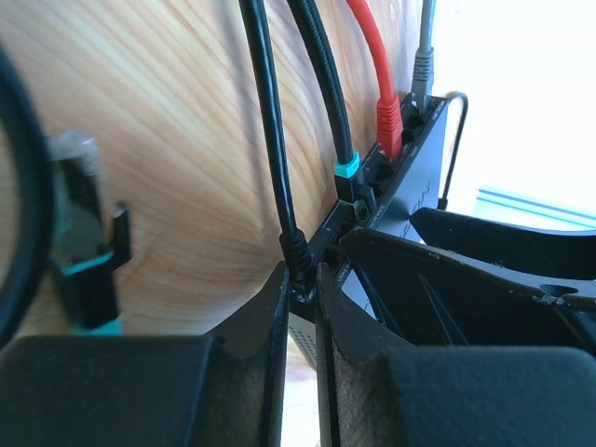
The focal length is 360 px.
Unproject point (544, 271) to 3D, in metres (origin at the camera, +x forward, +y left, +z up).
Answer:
(0.185, -0.124, -0.023)

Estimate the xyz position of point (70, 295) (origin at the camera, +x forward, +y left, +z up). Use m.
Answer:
(0.078, 0.051, -0.015)

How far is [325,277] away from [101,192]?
76mm

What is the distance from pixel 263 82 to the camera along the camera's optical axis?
0.102m

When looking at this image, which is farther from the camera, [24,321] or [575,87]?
[575,87]

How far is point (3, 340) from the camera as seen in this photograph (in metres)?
0.069

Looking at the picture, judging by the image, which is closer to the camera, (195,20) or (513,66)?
(195,20)

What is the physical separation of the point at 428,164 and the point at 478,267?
0.112 meters

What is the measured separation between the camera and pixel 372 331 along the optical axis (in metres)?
0.083

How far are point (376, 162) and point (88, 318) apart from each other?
14.8cm

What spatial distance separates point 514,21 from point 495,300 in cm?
45.8

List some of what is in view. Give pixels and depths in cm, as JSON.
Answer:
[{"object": "black plug", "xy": [298, 254], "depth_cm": 13.8}]

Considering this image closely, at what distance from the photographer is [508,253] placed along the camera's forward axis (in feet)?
0.634

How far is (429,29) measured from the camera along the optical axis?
178mm

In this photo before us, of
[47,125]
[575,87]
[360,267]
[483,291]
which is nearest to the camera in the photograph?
[47,125]

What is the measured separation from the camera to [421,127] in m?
0.203

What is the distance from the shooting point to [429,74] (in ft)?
0.638

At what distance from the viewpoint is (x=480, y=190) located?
857 mm
